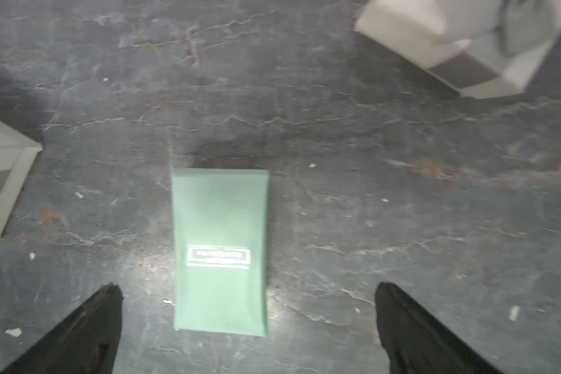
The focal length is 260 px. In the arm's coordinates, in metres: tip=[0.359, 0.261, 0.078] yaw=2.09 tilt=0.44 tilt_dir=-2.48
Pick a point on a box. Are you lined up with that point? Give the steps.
Box: at (220, 250)
Where the gripper would land: (256, 252)
Offset right in the image ≈ -0.018 m
Offset up in the image ≈ 0.000 m
Image right, in the arm's axes = (cos(yaw), sin(yaw)) = (cos(2.09), sin(2.09)) = (-0.496, 0.868)
Image up, in the arm's axes = (-sin(yaw), cos(yaw)) = (-0.868, -0.496)
Move = offset right × image right + offset up × image up = -0.018 × (-0.496, 0.868) + 0.000 × (-0.868, -0.496) = (0.009, -0.016) m
New position = tip + move = (0.359, 0.261) + (0.009, -0.016) = (0.368, 0.245) m
Length of the move = √(0.009² + (-0.016)²) = 0.018 m
Lined up (within 0.02 m)? 0.018 < 0.02, so yes
